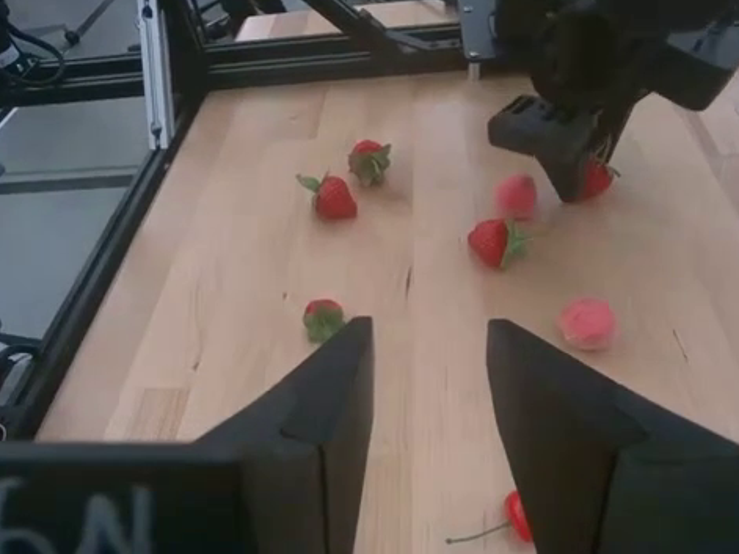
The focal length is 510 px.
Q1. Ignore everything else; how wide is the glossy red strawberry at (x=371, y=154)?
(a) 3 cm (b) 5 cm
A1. (a)

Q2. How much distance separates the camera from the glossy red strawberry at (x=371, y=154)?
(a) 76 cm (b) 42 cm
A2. (b)

